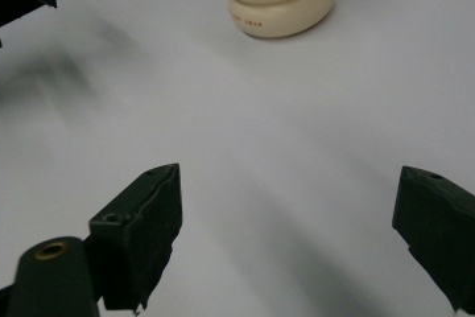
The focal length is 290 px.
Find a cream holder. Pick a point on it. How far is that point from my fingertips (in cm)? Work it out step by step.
Where the fingertips would meet: pixel (282, 175), depth: about 11.2 cm
Cream holder: pixel (267, 17), depth: about 24.7 cm
Ahead = object depth - fingertip depth = 24.7 - 11.2 = 13.5 cm
Right of the fingertips: about -0.2 cm
Down from the fingertips: about -12.8 cm
Total distance = sqrt(ahead^2 + right^2 + down^2) = sqrt(13.5^2 + (-0.2)^2 + (-12.8)^2) = 18.6 cm
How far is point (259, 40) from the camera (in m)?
0.270
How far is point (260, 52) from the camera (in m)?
0.259
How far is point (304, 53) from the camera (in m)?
0.244
